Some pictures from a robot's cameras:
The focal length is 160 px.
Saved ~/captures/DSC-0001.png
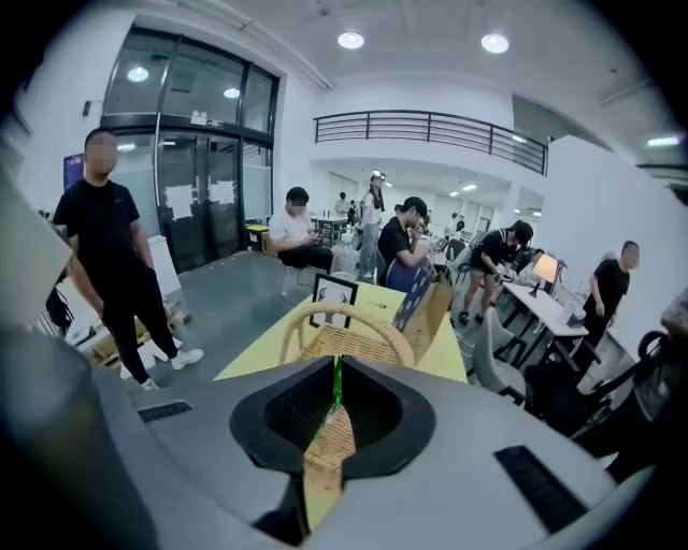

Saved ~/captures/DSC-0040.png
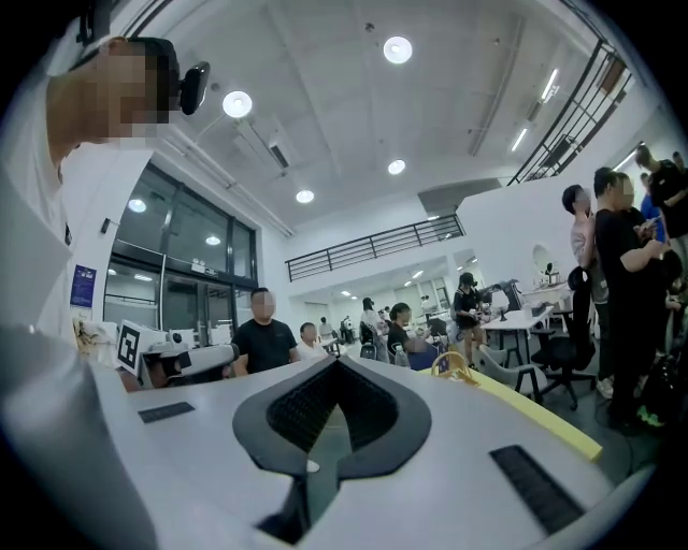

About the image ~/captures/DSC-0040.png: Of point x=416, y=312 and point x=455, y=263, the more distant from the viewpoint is point x=416, y=312.
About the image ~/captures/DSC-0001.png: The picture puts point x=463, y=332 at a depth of 1.61 meters.
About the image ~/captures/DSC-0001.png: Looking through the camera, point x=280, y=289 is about 2.18 meters away.
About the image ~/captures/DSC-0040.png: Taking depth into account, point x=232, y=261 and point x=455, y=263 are 6.01 meters apart.
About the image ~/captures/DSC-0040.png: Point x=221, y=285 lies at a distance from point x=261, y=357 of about 2.93 meters.
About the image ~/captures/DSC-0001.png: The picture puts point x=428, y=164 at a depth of 3.02 meters.
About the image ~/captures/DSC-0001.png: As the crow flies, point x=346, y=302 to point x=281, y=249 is 1.29 meters.
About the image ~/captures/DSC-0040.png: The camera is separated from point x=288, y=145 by 3.32 meters.
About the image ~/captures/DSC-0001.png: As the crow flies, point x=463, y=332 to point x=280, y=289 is 2.43 meters.
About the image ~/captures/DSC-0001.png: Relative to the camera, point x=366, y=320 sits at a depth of 0.13 meters.
